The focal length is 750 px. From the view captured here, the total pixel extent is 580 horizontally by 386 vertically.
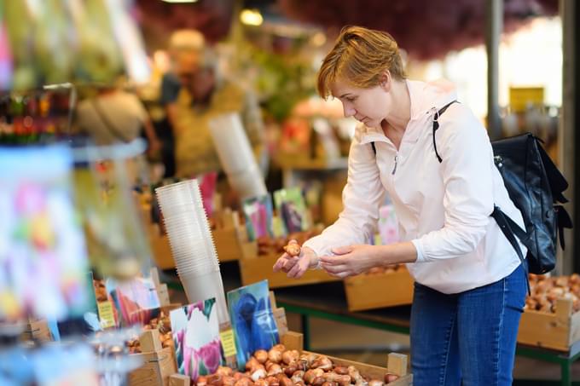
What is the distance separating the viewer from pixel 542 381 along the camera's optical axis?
3.29 meters

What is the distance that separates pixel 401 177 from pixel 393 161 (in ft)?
0.17

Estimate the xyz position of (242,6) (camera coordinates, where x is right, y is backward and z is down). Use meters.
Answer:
(-0.45, -7.24, -1.79)

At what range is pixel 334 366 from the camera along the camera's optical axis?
2078 mm

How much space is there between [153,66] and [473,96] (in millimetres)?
3172

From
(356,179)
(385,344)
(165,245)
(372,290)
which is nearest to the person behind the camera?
(356,179)

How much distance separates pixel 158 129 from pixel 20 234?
4191 millimetres

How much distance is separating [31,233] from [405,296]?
172 centimetres

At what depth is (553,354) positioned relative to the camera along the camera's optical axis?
254cm

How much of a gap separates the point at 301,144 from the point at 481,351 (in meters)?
5.35

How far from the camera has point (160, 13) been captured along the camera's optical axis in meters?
6.37

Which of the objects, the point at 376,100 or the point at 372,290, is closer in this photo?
the point at 376,100

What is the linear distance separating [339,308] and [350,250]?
1202 mm

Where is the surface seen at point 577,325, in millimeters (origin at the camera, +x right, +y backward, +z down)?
(974, -2557, 451)

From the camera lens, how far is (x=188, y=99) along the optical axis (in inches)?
190

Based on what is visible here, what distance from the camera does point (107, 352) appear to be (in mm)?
1358

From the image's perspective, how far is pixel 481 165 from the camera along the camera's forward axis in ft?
5.90

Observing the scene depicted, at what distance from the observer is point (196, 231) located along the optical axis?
2115 millimetres

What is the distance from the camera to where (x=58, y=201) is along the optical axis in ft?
5.55

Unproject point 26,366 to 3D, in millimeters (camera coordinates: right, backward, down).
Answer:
(-373, -1069, 247)

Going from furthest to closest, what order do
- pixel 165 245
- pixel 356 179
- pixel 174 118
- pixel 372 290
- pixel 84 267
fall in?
pixel 174 118 → pixel 165 245 → pixel 372 290 → pixel 356 179 → pixel 84 267

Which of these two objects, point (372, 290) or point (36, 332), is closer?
point (36, 332)
